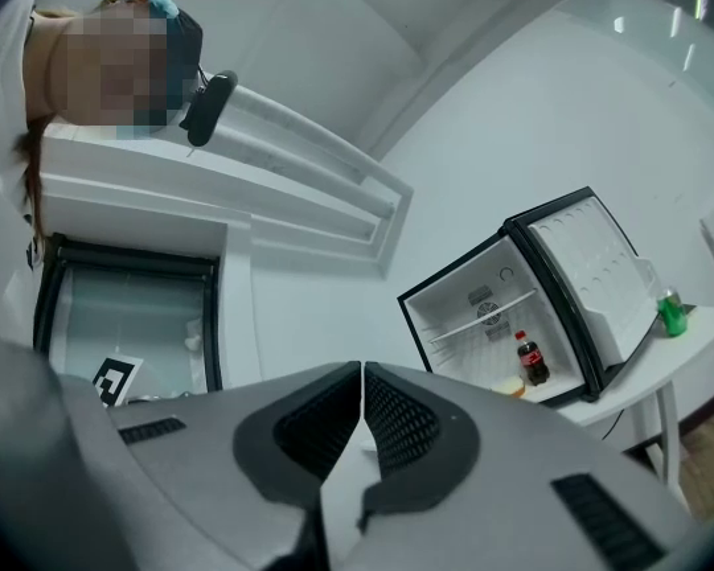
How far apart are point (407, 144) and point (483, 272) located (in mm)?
1249

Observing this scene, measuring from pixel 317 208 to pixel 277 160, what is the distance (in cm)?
42.1

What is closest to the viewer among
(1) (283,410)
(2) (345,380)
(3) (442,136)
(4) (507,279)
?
(1) (283,410)

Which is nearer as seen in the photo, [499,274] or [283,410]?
[283,410]

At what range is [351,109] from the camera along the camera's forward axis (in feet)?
5.251

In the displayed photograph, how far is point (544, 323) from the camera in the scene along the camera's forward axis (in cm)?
48.1

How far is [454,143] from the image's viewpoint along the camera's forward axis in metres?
1.000

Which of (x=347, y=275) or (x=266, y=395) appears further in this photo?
(x=347, y=275)

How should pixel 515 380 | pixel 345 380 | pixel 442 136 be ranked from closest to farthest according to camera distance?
pixel 345 380, pixel 515 380, pixel 442 136

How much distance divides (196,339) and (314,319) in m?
0.563

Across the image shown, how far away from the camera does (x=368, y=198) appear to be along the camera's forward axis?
4.009ft

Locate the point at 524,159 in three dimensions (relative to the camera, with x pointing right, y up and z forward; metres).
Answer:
(0.843, 0.622, 0.694)

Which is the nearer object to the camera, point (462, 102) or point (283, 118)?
point (283, 118)

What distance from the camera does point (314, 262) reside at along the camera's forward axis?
1.107 metres

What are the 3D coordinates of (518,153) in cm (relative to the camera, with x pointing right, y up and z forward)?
(83.4, 66.3, 71.0)

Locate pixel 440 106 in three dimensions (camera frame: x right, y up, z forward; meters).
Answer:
(0.614, 1.316, 1.061)

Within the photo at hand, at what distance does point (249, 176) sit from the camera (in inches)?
35.42

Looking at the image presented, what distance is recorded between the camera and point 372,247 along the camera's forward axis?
1.548 meters

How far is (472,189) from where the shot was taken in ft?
3.023

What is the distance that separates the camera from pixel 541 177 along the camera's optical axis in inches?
25.25

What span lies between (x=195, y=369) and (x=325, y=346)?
2.008ft

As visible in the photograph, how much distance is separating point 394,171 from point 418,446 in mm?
1658

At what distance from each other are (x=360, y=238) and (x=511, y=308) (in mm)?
1182
